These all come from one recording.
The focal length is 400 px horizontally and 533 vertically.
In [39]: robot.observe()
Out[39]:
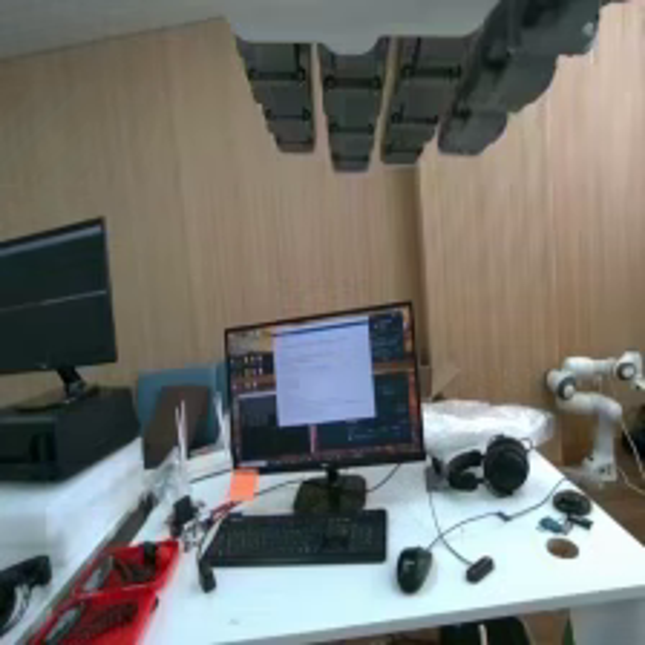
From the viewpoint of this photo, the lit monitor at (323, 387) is 4 feet away.
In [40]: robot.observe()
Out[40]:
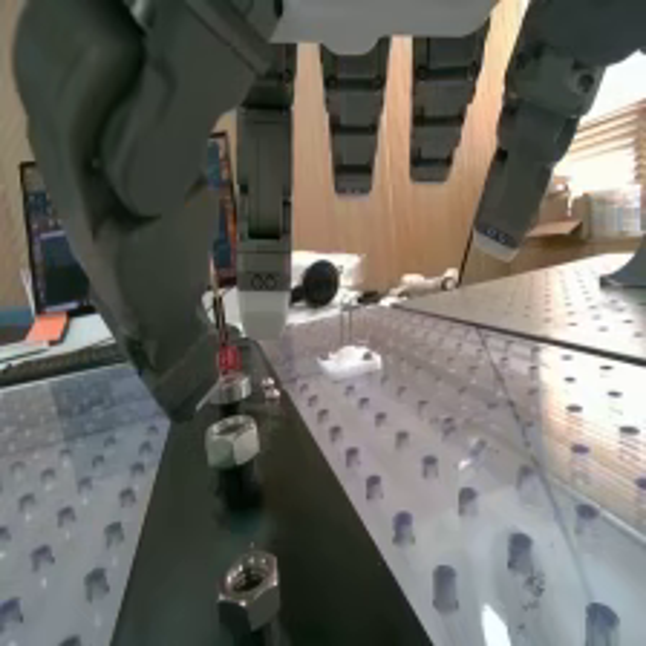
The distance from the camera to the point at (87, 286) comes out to 3 feet.
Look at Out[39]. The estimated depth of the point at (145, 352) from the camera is 9 feet.
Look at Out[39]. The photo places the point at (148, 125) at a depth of 9 feet.
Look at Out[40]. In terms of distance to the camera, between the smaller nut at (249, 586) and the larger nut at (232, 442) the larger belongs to the larger nut.
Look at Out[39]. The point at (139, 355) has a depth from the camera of 9 feet.
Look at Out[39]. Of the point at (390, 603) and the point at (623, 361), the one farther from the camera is the point at (623, 361).
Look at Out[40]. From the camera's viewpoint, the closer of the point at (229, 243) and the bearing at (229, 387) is the bearing at (229, 387).
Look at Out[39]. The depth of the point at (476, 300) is 8 feet.
